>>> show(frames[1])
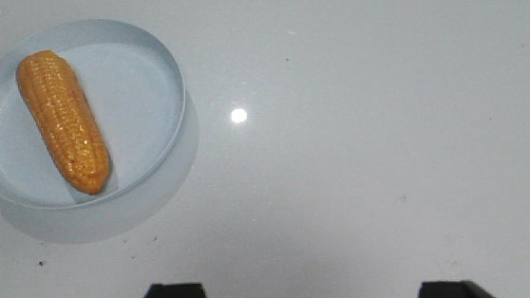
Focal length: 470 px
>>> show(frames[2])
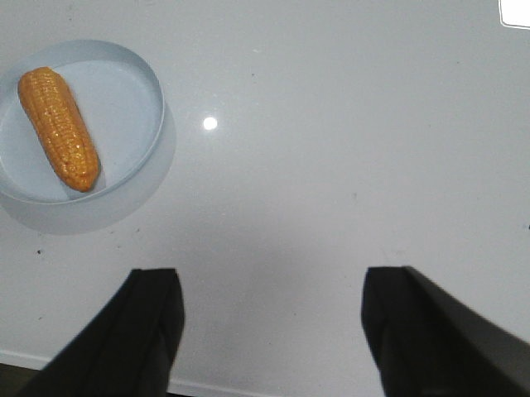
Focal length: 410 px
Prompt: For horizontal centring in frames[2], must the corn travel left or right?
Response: right

